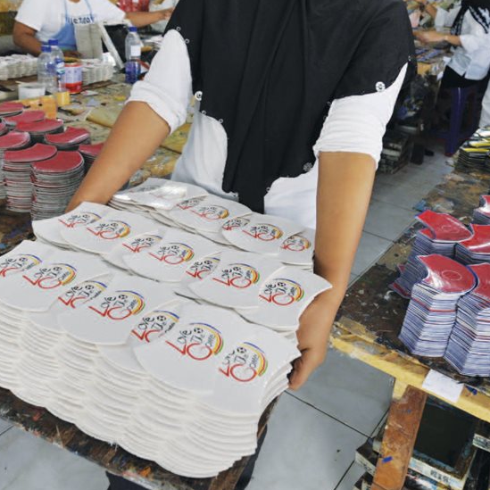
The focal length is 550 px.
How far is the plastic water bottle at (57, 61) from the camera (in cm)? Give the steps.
Endpoints: (53, 39), (62, 90)
True size ≈ 29.9 cm
Size in the image = √((62 - 53)² + (90 - 39)²) = 52 px
Depth = focal length × true size / size in the image = 550 × 29.9 / 52 = 316.2 cm
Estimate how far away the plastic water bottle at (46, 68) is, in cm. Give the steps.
Endpoints: (44, 44), (51, 93)
True size ≈ 28.3 cm
Size in the image = √((51 - 44)² + (93 - 44)²) = 49 px
Depth = focal length × true size / size in the image = 550 × 28.3 / 49 = 317.7 cm
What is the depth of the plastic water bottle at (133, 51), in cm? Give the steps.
Endpoints: (133, 26), (133, 84)
True size ≈ 38.6 cm
Size in the image = 84 - 26 = 58 px
Depth = focal length × true size / size in the image = 550 × 38.6 / 58 = 366.0 cm
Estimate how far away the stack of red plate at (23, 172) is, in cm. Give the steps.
Endpoints: (40, 143), (10, 210)
True size ≈ 25.8 cm
Size in the image = √((40 - 10)² + (210 - 143)²) = 73 px
Depth = focal length × true size / size in the image = 550 × 25.8 / 73 = 194.4 cm
